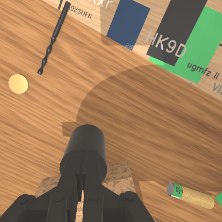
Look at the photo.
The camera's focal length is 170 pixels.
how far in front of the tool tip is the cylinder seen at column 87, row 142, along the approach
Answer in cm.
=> 2.4 centimetres in the pointing direction.
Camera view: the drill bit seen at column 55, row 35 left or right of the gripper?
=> I'm going with left.
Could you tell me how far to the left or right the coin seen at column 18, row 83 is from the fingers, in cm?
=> 6.8 centimetres to the left.
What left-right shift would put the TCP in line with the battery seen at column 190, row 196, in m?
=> Close to 0.111 metres to the right.
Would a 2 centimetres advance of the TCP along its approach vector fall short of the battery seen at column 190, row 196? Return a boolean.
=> True
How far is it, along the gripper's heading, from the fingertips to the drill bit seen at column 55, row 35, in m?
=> 0.062 metres more.
